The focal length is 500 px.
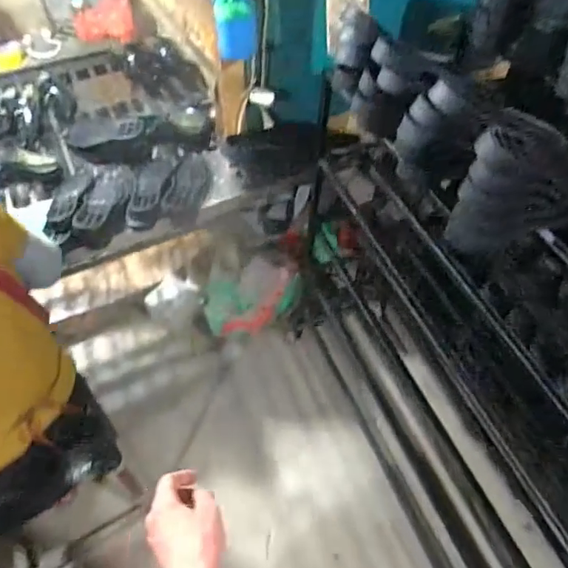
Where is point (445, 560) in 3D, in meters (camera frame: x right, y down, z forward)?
(0.506, 0.873, 1.589)

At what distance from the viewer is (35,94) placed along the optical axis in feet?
6.024

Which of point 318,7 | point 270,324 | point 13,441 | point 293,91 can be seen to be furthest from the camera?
point 270,324

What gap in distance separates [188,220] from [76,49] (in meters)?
1.161

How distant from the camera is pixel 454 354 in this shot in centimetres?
176.1

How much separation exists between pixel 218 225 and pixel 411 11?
912mm

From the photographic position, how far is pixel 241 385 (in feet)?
6.432

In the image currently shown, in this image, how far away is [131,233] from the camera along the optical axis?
55.18 inches

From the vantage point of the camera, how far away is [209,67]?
1389 millimetres

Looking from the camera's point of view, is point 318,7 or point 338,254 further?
point 338,254

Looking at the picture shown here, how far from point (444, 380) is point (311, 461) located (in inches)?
22.08

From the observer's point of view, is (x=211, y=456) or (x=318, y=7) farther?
(x=211, y=456)

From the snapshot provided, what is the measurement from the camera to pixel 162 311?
201.6 cm

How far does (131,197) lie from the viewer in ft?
4.540

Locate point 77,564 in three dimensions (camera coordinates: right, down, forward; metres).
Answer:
(-0.649, 0.882, 1.505)

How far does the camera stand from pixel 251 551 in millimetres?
1652

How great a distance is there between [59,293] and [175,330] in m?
0.575

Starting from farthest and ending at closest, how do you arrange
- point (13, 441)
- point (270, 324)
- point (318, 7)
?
point (270, 324)
point (318, 7)
point (13, 441)

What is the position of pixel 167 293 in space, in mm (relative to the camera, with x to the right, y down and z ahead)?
(-485, 42, 2049)

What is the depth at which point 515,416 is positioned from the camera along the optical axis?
1.581m

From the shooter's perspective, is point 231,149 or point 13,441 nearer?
point 13,441

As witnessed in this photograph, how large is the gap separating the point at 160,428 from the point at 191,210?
2.772 feet

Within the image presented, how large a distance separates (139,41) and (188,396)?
1483 mm
